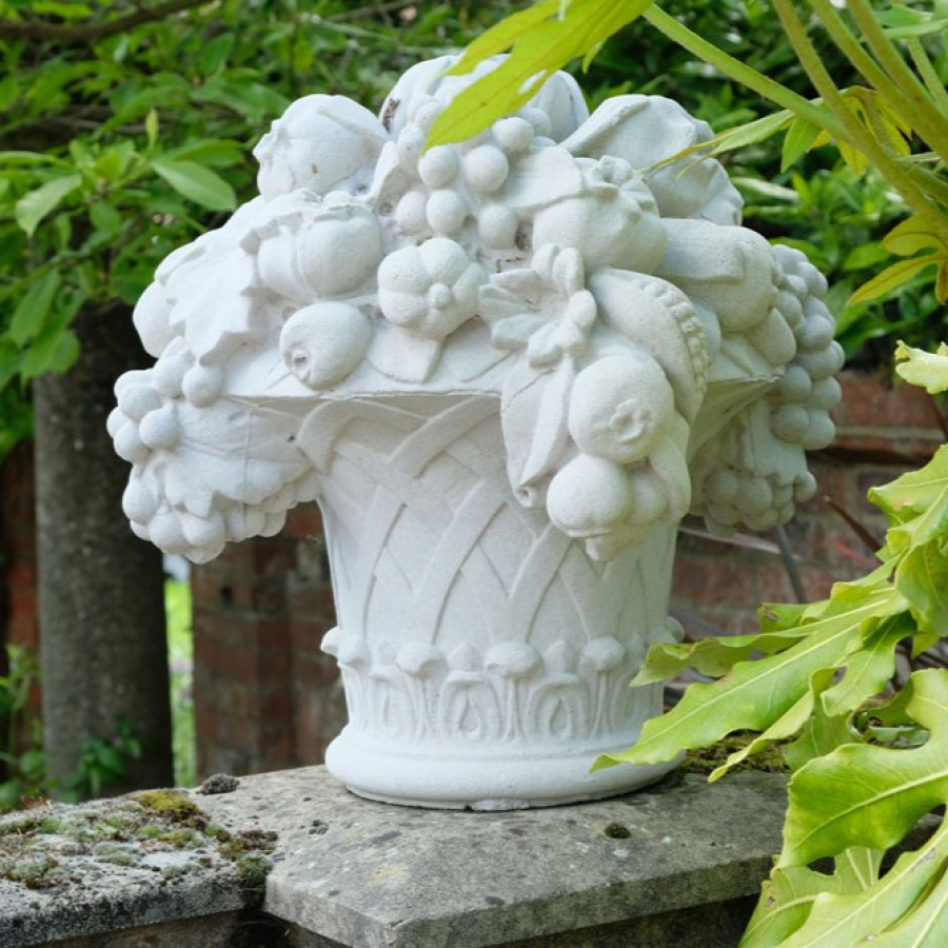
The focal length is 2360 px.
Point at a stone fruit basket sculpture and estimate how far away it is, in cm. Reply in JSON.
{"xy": [482, 412], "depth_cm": 142.0}
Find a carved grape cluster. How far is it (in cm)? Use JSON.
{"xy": [193, 469], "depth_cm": 146.1}
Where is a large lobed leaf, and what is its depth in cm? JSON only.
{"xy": [761, 684], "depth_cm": 133.0}
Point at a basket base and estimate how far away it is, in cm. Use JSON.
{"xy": [484, 775], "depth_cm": 148.1}
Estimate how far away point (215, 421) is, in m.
1.455
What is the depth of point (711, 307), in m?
1.446
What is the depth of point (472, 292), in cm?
138.3
